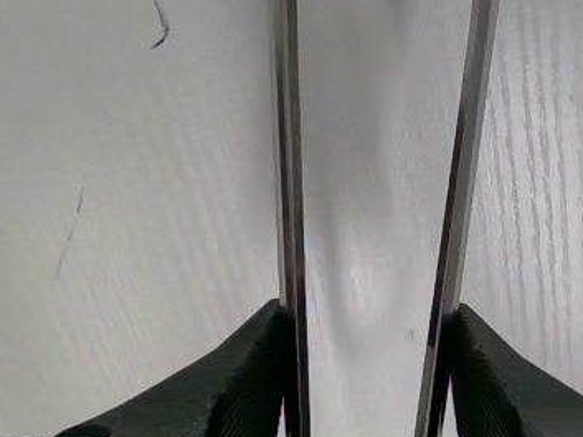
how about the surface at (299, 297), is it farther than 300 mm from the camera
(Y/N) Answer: N
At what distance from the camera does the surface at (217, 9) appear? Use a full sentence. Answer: From the viewpoint of this photo, the surface at (217, 9) is 182 mm away.
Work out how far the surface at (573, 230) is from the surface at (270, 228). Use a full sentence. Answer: The distance separating the surface at (573, 230) and the surface at (270, 228) is roughly 94 mm.
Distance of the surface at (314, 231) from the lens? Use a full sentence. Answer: The surface at (314, 231) sits 200 mm from the camera.
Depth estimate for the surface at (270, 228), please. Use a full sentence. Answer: The estimated depth of the surface at (270, 228) from the camera is 202 mm.
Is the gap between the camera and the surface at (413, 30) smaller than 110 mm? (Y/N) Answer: N
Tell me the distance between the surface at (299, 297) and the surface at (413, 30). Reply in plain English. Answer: Straight-line distance, the surface at (299, 297) to the surface at (413, 30): 89 mm.
